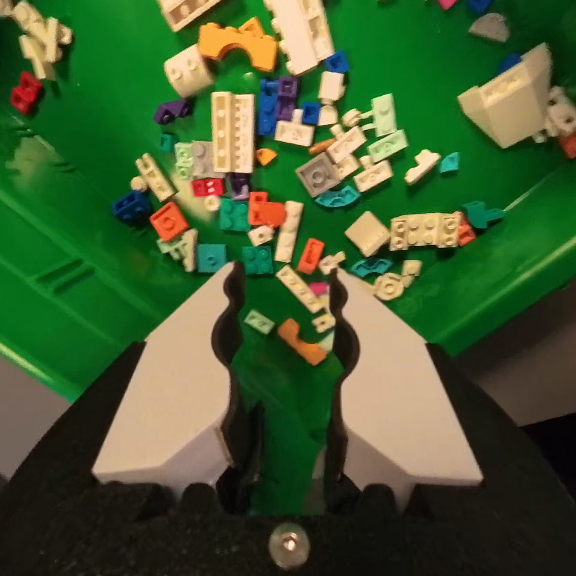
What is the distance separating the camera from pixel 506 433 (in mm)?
69

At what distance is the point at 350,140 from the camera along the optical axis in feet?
0.55

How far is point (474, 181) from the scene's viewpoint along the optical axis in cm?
17.3

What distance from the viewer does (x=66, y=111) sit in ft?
0.57

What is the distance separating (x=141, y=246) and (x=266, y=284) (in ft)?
0.23

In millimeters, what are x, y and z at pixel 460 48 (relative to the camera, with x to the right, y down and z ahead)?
(73, -102, 154)

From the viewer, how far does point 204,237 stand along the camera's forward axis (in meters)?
0.19

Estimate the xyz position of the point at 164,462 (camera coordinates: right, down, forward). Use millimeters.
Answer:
(-23, 33, 62)

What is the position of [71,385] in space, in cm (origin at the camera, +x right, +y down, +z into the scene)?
(-7.3, 3.3, 11.3)

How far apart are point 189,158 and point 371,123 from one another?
0.09 m

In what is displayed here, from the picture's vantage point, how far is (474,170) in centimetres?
17.1

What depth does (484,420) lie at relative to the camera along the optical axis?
0.07 m

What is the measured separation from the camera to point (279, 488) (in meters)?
0.14

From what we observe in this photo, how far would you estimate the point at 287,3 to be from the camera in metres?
0.14

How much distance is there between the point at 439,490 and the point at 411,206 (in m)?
0.15

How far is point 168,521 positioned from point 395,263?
169mm
